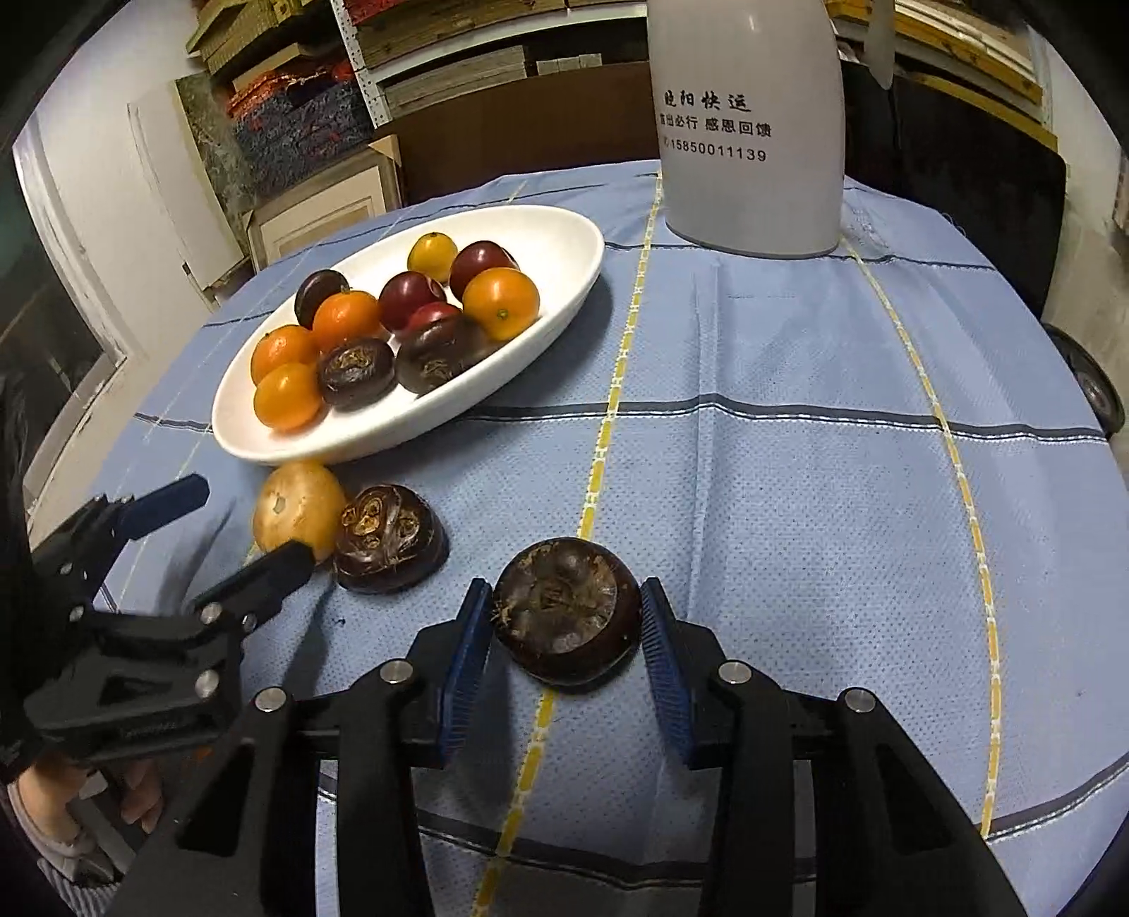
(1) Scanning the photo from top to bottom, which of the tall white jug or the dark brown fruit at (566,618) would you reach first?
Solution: the tall white jug
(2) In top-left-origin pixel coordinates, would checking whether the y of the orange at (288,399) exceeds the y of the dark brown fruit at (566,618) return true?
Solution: no
